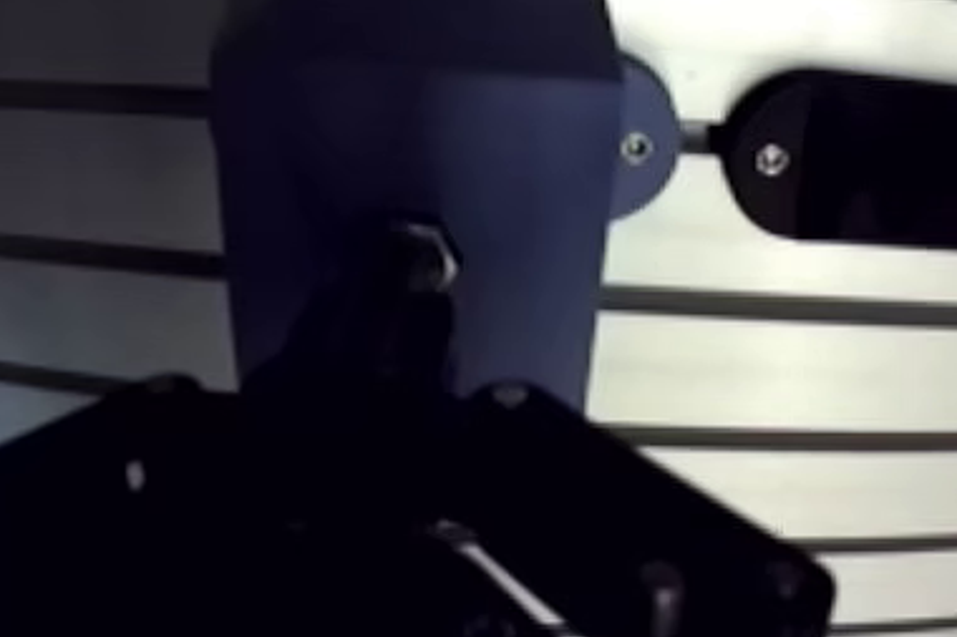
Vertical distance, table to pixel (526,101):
70 mm
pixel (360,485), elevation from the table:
147 mm
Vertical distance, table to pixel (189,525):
158 mm
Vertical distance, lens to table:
228 mm
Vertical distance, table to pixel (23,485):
147 mm
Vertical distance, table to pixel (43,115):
0 mm
